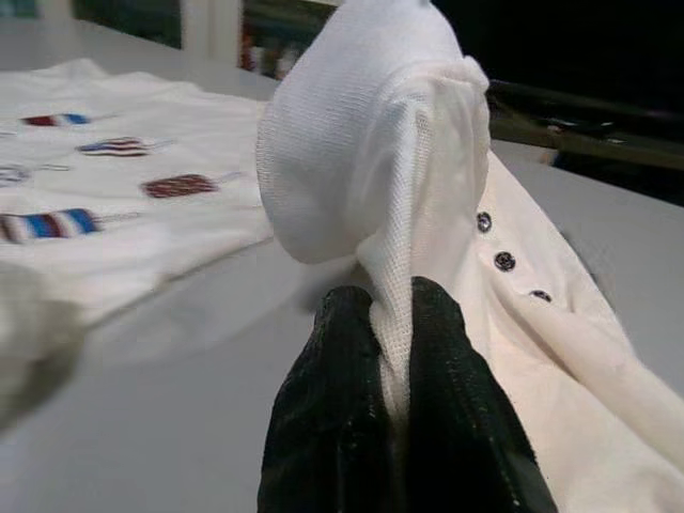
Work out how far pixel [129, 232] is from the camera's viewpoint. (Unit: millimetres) around 285 millimetres
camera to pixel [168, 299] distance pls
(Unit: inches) around 9.6 inches
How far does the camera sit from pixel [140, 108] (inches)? around 19.5 inches
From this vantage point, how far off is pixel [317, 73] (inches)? around 4.6 inches
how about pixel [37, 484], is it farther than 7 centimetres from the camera yes
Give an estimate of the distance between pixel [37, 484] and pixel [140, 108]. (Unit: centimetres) around 43.9 centimetres
